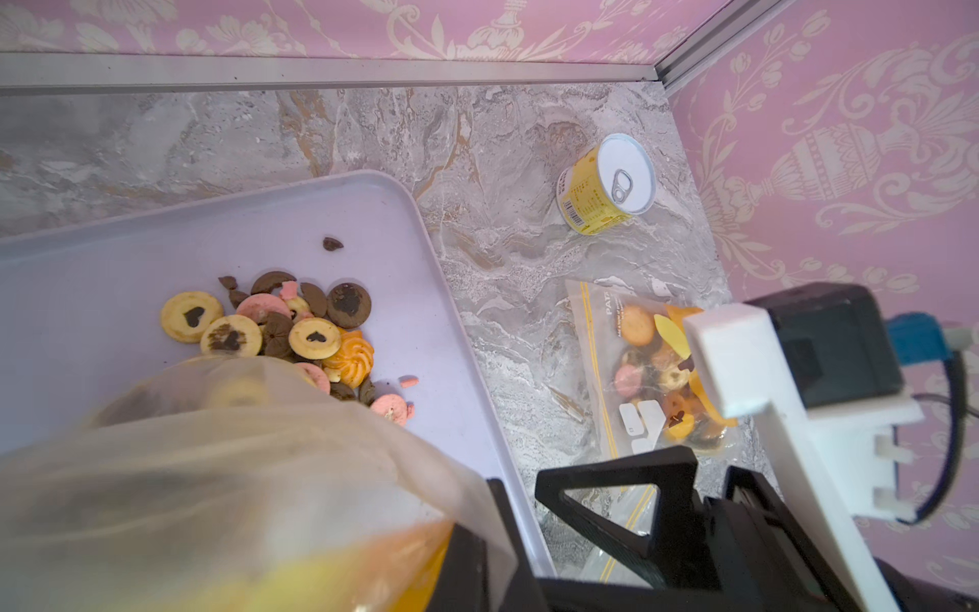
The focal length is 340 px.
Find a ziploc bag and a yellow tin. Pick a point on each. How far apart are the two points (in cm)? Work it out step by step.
Ziploc bag: at (650, 404), depth ≈ 34.1 cm
Yellow tin: at (607, 187), depth ≈ 31.0 cm
Difference in the image plane ≈ 20.0 cm
Depth difference = 34.1 - 31.0 = 3.1 cm
Total distance = sqrt(difference in the image plane^2 + depth difference^2) = sqrt(20.0^2 + 3.1^2) = 20.2 cm
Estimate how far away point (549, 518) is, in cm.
30.2
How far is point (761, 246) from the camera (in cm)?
49.6
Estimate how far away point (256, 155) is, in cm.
24.3
